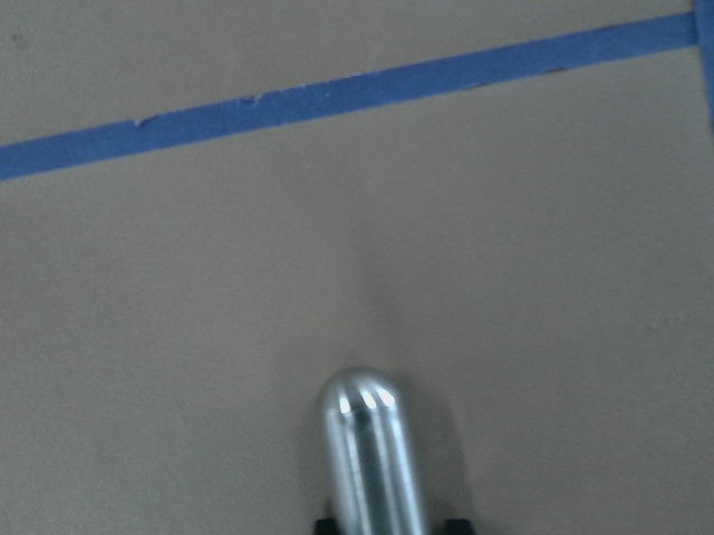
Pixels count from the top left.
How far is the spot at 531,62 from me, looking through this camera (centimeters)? 15
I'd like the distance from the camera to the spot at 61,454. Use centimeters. 15
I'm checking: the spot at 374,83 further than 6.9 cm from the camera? Yes.
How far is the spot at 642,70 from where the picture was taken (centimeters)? 15
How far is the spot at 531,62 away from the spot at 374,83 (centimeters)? 5
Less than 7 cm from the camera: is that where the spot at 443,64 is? No.
